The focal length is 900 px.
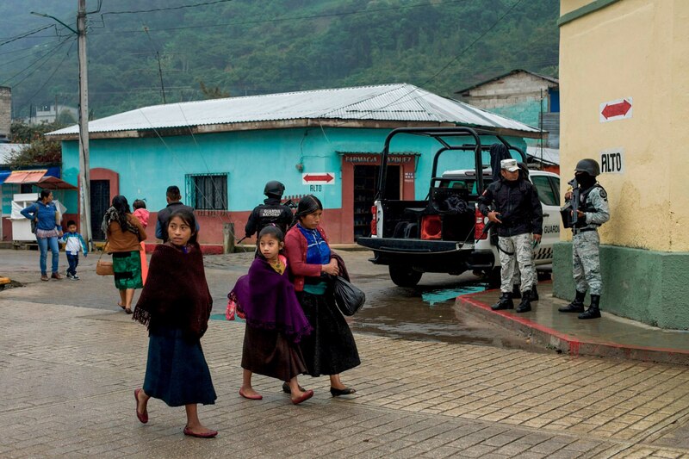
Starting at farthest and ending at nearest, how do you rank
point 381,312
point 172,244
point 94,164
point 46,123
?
point 46,123
point 94,164
point 381,312
point 172,244

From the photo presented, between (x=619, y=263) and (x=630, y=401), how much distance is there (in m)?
3.57

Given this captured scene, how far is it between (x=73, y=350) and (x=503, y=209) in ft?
16.2

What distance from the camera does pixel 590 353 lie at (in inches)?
326

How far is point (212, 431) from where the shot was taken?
227 inches

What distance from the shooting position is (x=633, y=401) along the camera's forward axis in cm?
656

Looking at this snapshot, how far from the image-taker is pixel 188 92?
71.8 m

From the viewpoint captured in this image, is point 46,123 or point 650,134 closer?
point 650,134

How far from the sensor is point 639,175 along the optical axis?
9602mm

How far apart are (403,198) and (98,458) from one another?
1976 cm

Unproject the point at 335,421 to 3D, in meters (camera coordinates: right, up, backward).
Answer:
(-0.06, -1.29, -6.09)

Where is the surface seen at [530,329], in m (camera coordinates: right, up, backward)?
(1.91, -1.02, -9.27)

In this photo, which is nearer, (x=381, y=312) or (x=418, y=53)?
(x=381, y=312)

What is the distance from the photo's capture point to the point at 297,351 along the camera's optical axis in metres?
6.56

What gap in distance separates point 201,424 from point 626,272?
5.57 meters

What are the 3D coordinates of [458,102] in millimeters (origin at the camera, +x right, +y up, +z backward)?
(3750, 4188, -29703)

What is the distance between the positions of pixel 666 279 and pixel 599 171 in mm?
1822

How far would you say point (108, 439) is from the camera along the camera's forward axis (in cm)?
566

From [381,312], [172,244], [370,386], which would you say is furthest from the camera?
[381,312]

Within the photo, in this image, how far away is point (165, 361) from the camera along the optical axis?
18.9 ft

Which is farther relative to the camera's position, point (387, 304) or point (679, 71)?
point (387, 304)

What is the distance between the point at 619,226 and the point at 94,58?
74.4 m

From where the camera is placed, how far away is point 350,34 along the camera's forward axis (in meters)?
70.2
